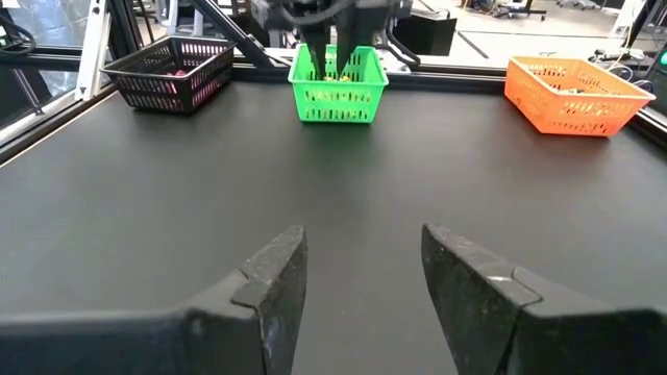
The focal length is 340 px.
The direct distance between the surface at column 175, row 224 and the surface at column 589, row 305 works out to 27 centimeters.
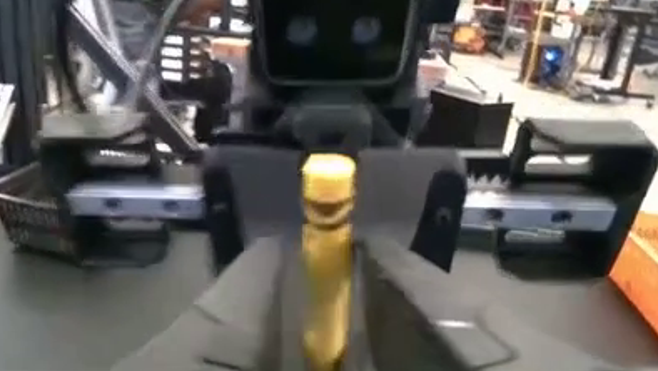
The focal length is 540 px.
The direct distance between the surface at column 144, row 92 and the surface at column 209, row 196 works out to 39 centimeters.
